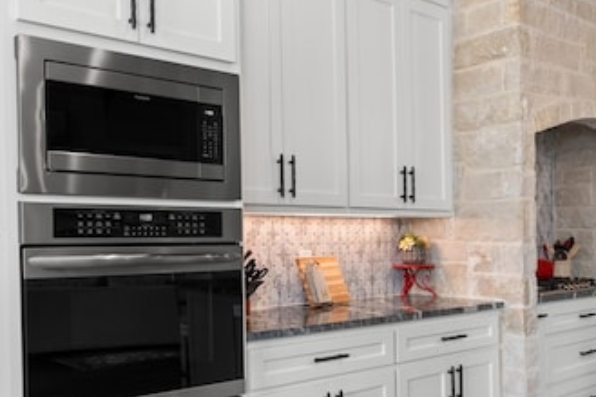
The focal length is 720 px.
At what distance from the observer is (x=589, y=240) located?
4975mm

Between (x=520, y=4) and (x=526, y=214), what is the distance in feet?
3.47

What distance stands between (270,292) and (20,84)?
176 centimetres

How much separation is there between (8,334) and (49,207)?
387mm

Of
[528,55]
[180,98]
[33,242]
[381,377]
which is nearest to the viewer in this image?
[33,242]

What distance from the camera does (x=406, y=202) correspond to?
144 inches

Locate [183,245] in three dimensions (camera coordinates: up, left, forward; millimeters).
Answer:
(-159, 380, 2390)

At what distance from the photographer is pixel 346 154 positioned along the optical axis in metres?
3.39

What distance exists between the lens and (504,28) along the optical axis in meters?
3.71

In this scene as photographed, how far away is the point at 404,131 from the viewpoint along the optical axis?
3670mm

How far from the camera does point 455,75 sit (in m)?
3.92

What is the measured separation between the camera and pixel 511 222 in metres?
3.63

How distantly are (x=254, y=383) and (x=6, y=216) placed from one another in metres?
1.07

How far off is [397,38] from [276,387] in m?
1.88

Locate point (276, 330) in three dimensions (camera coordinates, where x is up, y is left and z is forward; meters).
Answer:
(-0.50, 0.08, 2.68)

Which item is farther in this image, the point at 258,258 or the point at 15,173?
the point at 258,258

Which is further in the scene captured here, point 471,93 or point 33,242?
point 471,93

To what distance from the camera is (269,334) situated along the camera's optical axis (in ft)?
8.71

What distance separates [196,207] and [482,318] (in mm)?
1783

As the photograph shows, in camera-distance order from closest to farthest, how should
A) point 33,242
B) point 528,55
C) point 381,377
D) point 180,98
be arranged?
point 33,242 → point 180,98 → point 381,377 → point 528,55

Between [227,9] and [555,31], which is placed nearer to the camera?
[227,9]

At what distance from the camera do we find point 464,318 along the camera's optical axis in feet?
11.3

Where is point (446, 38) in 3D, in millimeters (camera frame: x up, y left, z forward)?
(849, -796, 3906)
